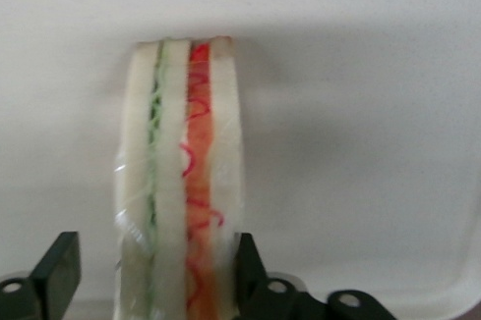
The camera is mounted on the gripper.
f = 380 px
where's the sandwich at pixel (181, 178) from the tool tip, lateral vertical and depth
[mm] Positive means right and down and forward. 10, -38, -24
